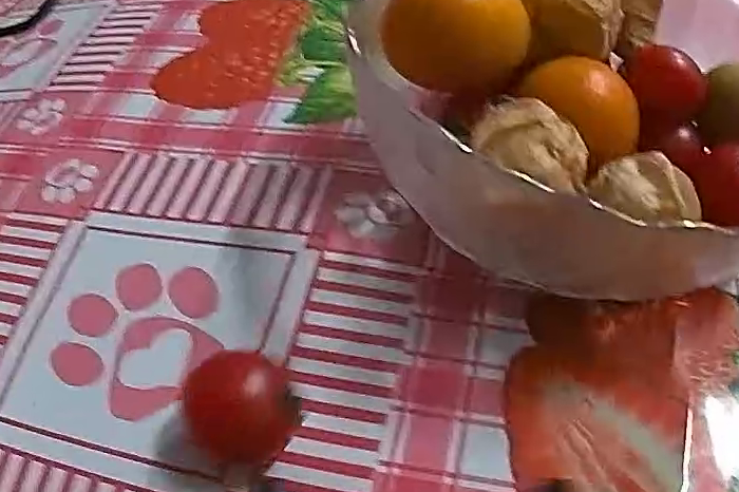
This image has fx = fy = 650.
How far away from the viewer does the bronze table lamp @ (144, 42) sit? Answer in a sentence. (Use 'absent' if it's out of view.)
absent
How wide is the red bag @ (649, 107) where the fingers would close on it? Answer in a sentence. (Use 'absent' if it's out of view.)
absent
